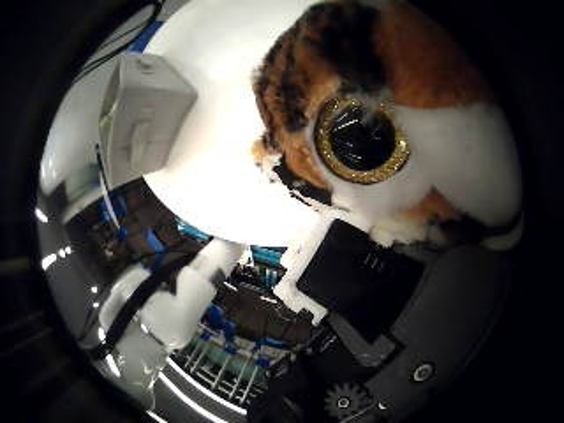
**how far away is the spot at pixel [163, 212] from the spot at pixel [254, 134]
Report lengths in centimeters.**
about 234.3 centimetres

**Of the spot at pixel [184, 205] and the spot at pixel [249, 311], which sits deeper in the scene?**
the spot at pixel [249, 311]

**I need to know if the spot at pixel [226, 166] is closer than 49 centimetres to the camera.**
yes

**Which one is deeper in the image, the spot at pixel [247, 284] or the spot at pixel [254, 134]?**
the spot at pixel [247, 284]

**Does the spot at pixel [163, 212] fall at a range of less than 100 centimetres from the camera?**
no

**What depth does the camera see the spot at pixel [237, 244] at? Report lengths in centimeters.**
about 33.9 centimetres

